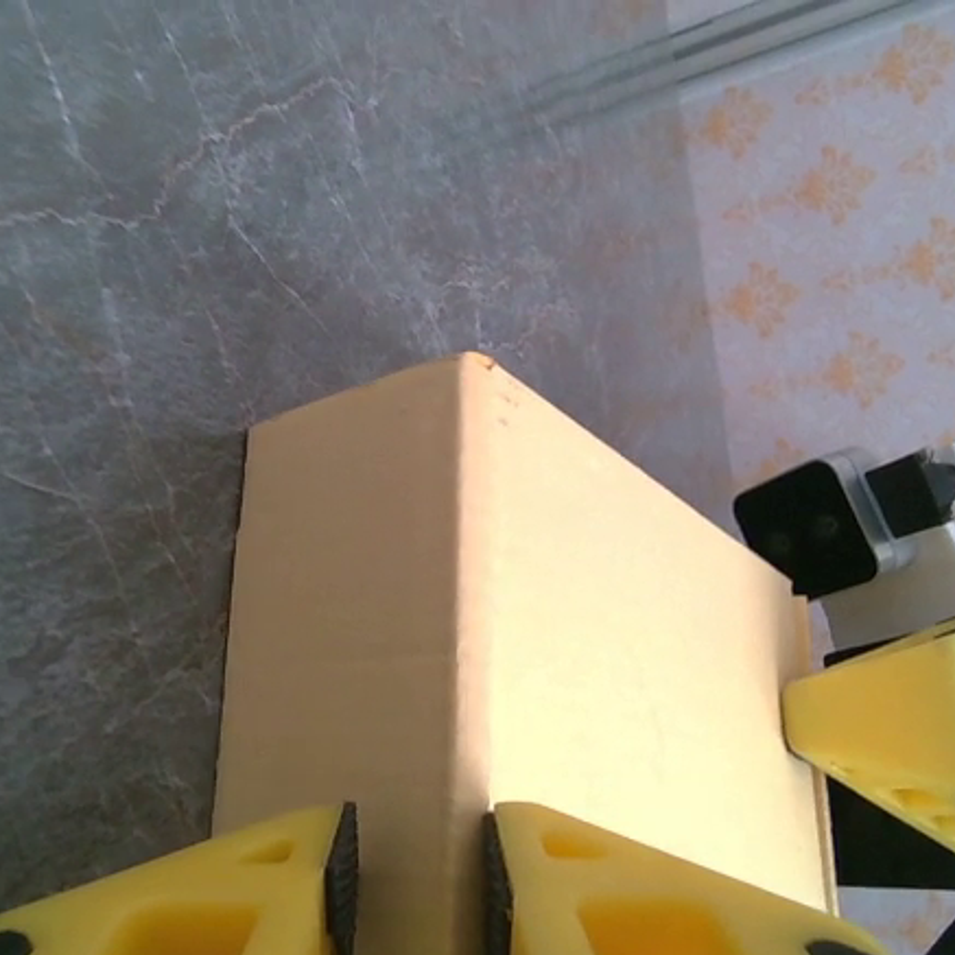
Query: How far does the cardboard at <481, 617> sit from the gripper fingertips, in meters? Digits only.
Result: 0.026
